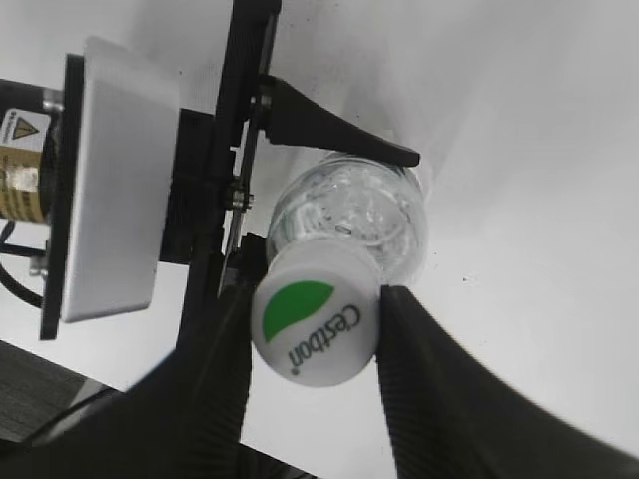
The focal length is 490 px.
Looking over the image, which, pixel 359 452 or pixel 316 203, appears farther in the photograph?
pixel 359 452

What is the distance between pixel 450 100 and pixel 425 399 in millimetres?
204

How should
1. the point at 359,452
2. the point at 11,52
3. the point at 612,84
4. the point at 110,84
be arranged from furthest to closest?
the point at 359,452 → the point at 11,52 → the point at 612,84 → the point at 110,84

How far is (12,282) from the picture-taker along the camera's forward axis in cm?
23.3

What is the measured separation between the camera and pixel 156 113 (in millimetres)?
116

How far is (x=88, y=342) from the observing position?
13.46 inches

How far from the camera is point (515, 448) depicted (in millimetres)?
60

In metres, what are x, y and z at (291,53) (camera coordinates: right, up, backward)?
(-0.017, 0.090, -0.263)

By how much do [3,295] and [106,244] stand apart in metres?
0.279

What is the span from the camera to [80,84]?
0.111 m

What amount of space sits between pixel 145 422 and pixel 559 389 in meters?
0.283

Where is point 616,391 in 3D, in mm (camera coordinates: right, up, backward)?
(168, -97, -282)

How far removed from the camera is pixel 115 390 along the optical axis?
358mm

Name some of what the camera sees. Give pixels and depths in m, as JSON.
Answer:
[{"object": "white cap", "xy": [315, 329], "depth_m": 0.107}]

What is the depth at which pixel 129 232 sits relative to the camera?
0.122 metres

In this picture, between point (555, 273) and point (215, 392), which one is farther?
point (555, 273)

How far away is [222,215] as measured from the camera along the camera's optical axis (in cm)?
18.9

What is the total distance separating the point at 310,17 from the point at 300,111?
0.318 feet
